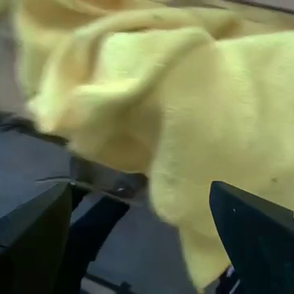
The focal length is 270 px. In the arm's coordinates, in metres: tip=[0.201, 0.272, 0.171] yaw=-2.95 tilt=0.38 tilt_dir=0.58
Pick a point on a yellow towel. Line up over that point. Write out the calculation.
Yellow towel: pixel (211, 106)
Going straight down, the gripper lands at: (169, 136)
Error right in the picture ≈ 0.019 m
Error up in the picture ≈ 0.016 m
Picture right, in the arm's axes = (cos(yaw), sin(yaw)) = (cos(-2.95), sin(-2.95)) = (-0.982, -0.190)
Picture up, in the arm's axes = (-sin(yaw), cos(yaw)) = (0.190, -0.982)
Move = error right * picture right + error up * picture up = 0.019 * (-0.982, -0.190) + 0.016 * (0.190, -0.982) = (-0.016, -0.019) m
New position = tip + move = (0.201, 0.272) + (-0.016, -0.019) = (0.185, 0.253) m
Distance to move = sqrt((-0.016)^2 + (-0.019)^2) = 0.025 m
Lined up already (within 0.02 m)? 0.025 >= 0.02, so no
